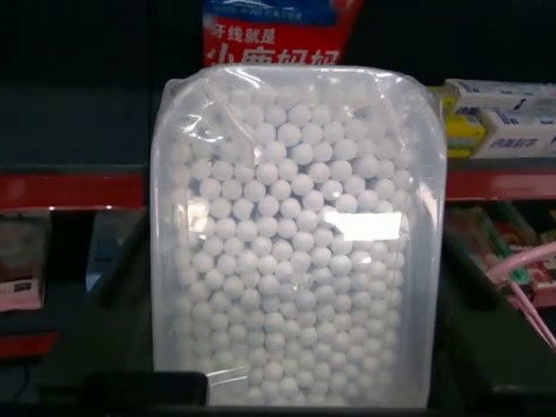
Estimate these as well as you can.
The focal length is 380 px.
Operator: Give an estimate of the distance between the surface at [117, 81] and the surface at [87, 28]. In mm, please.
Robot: My estimate is 129 mm.
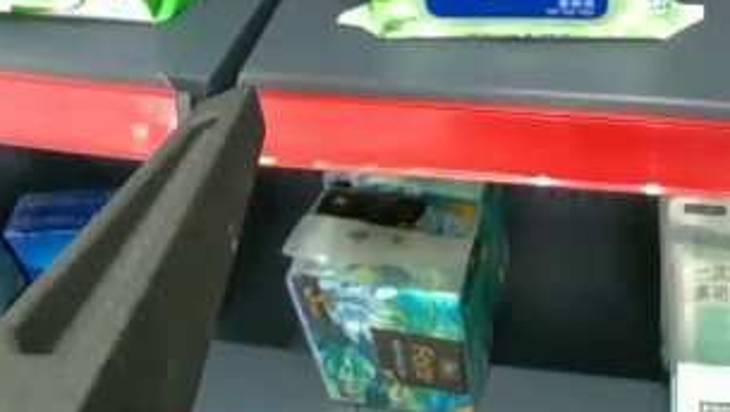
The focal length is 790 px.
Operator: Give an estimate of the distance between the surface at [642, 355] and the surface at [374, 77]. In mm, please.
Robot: My estimate is 466 mm.
